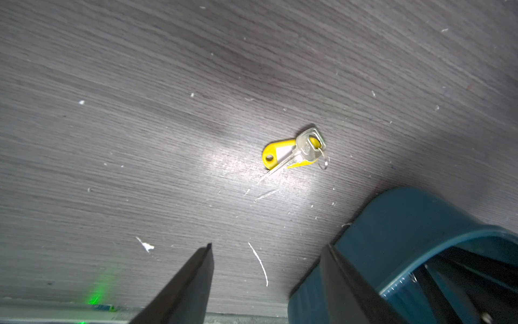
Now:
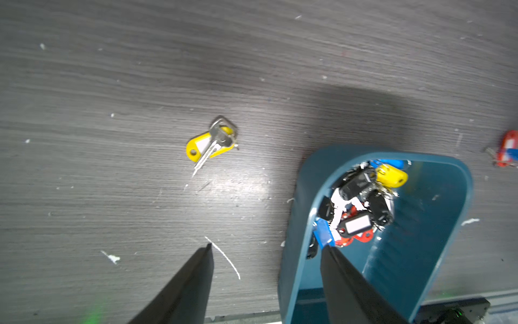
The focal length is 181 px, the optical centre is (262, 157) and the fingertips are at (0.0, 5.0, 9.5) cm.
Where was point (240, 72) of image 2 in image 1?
[354, 79]
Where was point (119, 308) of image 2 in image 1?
[139, 292]
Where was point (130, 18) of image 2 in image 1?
out of view
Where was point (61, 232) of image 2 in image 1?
[97, 210]
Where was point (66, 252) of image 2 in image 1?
[98, 231]
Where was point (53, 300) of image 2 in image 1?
[72, 274]
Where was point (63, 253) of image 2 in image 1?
[95, 232]
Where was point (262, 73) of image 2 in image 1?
[377, 86]
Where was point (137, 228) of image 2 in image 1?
[182, 222]
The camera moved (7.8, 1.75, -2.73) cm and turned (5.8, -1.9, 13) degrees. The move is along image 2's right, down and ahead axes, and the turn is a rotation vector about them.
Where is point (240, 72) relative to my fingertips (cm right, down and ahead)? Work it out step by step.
Same point in image 1: (354, 79)
Lens distortion: small
With the camera's turn undone = (354, 79) rotated by (-5.8, 1.9, -13) degrees = (340, 80)
Parallax in x = 340 - 240 = 100 px
Pixels from centre = 340 - 262 = 78 px
Depth = (focal length * move right - pixels from centre * move ahead) / parallax = (181 * 7.8 - 78 * (-2.73)) / 100 = (1411.8 - (-212.94)) / 100 = 1624.74 / 100 = 16.2 cm
Right of the camera ~ -1.9 cm
Down from the camera ~ -7.1 cm
From the fingertips = (right, down, depth) - fingertips = (-1.9, -7.1, 16.2) - (0.0, 5.0, 9.5) = (-1.9, -12.1, 6.7) cm
Between the fingers? no
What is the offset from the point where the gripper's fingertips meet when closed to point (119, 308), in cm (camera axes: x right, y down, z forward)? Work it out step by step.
Same point in image 1: (139, 292)
Lens distortion: small
With the camera's turn undone = (139, 292) rotated by (-5.8, 1.9, -13) degrees = (174, 346)
Parallax in x = 174 - 119 = 55 px
Pixels from centre = 174 - 262 = -88 px
Depth = (focal length * move right - pixels from centre * move ahead) / parallax = (181 * 7.8 - (-88) * (-2.73)) / 55 = (1411.8 - 240.24) / 55 = 1171.56 / 55 = 21.3 cm
Right of the camera ~ -16.9 cm
Down from the camera ~ 16.7 cm
From the fingertips = (right, down, depth) - fingertips = (-16.9, 16.7, 21.3) - (0.0, 5.0, 9.5) = (-16.9, 11.7, 11.8) cm
Between the fingers? no
